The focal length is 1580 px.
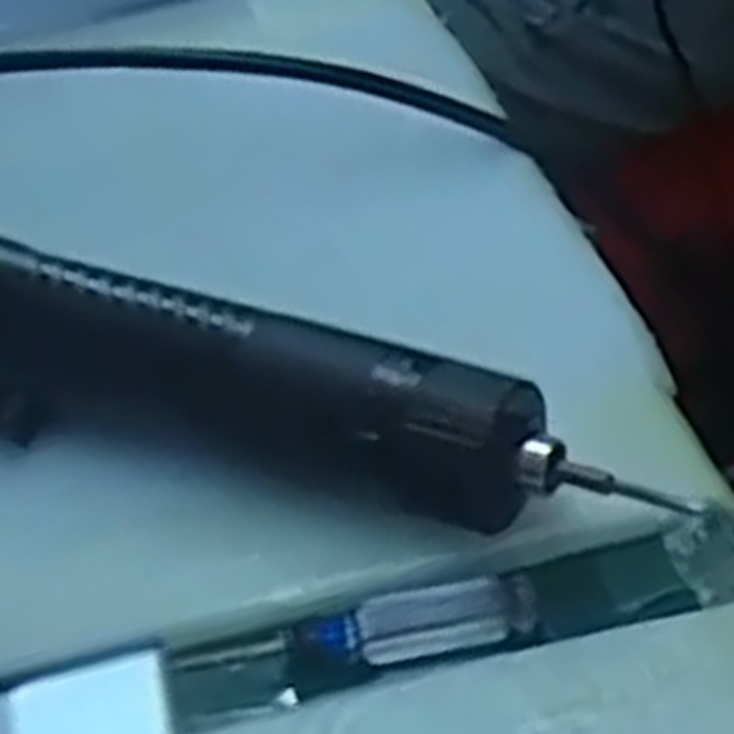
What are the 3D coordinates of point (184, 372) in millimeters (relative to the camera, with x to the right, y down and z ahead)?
(-41, 1, 358)

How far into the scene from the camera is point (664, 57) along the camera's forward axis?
84.4 centimetres

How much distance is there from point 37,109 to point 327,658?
0.224 meters

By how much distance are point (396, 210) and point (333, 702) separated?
0.733 feet

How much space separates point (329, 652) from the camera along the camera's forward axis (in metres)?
0.323

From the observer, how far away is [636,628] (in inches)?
12.23

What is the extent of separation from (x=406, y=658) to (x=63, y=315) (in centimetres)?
11.6

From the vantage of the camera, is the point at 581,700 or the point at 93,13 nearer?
the point at 581,700

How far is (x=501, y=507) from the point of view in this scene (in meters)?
0.331

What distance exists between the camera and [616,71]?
0.841 m

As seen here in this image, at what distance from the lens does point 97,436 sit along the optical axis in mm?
372

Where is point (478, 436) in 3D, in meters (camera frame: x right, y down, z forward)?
(0.023, 0.014, 0.321)

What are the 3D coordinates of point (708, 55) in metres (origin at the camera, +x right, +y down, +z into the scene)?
(0.186, -0.170, 0.853)

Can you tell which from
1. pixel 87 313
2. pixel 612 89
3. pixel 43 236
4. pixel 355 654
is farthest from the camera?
pixel 612 89

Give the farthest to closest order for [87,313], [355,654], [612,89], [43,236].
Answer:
[612,89]
[43,236]
[87,313]
[355,654]

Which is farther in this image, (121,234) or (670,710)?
(121,234)

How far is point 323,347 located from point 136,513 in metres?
0.059

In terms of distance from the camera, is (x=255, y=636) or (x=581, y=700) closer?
(x=581, y=700)

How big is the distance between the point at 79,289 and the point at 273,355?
0.179 feet

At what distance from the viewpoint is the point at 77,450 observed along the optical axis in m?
0.374

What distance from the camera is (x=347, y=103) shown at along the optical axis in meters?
0.472

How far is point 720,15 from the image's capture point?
83.9cm

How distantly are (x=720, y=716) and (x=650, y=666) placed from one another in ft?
0.063
